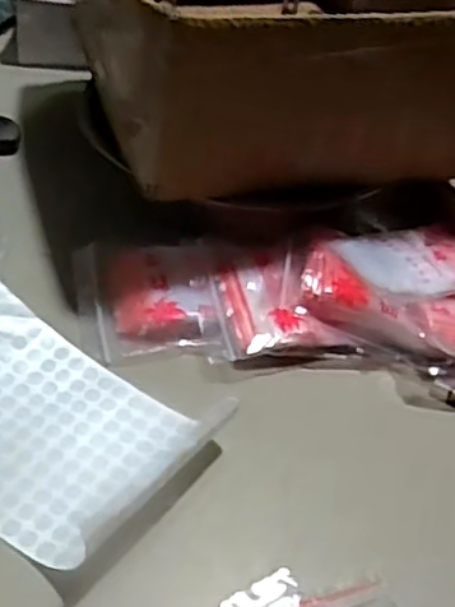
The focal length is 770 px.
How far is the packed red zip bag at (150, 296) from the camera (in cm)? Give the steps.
Edges: (77, 305), (217, 305)
Physical span ≈ 9.4 cm
Span in pixels = 217 - 77 = 140 px
Depth = focal length × physical span / span in pixels = 770 × 9.4 / 140 = 51.7 cm
